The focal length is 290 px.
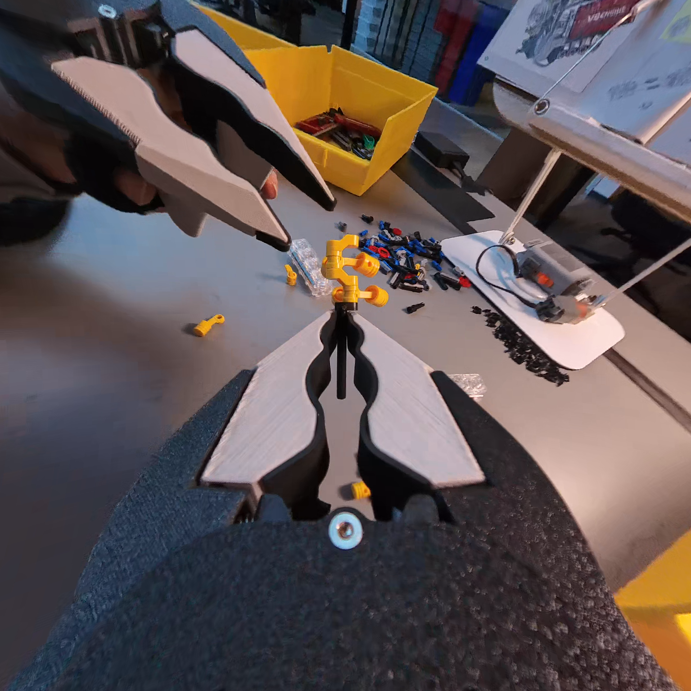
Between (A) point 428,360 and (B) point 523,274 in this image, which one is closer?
(A) point 428,360

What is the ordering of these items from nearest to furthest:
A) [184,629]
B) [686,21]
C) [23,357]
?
[184,629], [23,357], [686,21]

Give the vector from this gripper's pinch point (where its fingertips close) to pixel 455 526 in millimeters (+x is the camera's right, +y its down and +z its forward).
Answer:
(21, 50, -96)

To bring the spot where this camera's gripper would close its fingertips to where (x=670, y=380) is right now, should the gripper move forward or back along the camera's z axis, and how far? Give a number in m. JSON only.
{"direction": "forward", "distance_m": 0.186}

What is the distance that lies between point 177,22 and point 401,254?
0.877 feet

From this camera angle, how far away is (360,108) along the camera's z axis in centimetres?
57.2

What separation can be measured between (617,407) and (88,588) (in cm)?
40.0

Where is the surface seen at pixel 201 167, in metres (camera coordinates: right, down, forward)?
(-0.058, -0.072, 0.117)

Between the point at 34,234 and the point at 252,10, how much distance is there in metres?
4.817

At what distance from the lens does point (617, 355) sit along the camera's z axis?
1.127 ft

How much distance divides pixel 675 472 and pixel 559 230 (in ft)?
8.633

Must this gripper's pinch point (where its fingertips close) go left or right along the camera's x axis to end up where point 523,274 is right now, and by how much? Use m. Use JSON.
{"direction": "right", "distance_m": 0.230}

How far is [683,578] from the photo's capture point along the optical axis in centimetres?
16.2

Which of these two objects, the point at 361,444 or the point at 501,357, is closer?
the point at 361,444

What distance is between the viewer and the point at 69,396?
0.597 ft

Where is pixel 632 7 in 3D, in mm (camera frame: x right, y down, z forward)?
(227, -267, 229)

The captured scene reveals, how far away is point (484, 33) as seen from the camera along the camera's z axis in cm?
352.8

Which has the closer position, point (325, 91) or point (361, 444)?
point (361, 444)

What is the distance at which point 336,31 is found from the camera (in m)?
4.028

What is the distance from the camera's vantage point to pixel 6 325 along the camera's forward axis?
19.9 centimetres

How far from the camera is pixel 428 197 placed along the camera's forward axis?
0.483m

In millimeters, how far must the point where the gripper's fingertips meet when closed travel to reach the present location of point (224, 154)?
116

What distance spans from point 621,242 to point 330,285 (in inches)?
123.89

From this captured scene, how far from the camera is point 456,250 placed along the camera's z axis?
0.394 m

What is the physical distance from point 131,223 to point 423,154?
55.8 centimetres

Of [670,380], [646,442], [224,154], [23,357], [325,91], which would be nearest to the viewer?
[224,154]

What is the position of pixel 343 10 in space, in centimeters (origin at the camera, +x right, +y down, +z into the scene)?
(-2.4, -495.2, 428.3)
